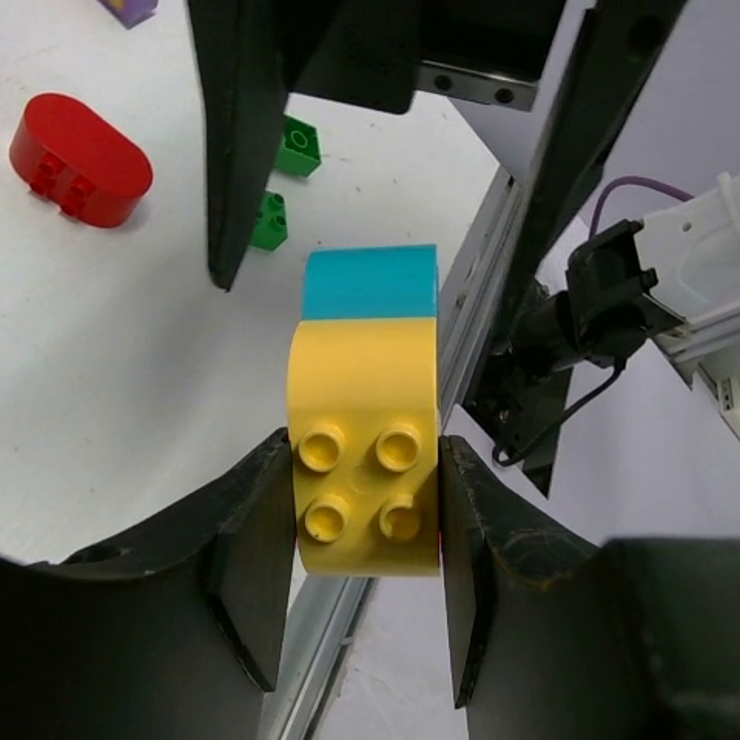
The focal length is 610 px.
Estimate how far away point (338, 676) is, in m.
0.323
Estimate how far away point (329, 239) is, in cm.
43.8
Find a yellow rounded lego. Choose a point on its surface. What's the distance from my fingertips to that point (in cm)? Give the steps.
Where the fingertips would meet: pixel (370, 444), depth ≈ 14.9 cm
Yellow rounded lego: pixel (364, 492), depth ≈ 13.4 cm
Forward = object depth − fingertip depth = 13.4 − 14.9 = -1.5 cm
Right of the fingertips ≈ -0.1 cm
Down from the fingertips ≈ 0.9 cm
Total distance = √(forward² + right² + down²) = √((-1.5)² + (-0.1)² + 0.9²) = 1.8 cm
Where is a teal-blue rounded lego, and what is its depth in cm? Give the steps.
Position in the image: (370, 284)
Edge pixels: (305, 284), (439, 281)
Size in pixels = √((439 − 305)² + (284 − 281)²) = 134 px
Real size ≈ 3.2 cm
Depth = focal length × real size ÷ size in pixels = 610 × 3.2 ÷ 134 = 14.6 cm
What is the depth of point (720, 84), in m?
0.602
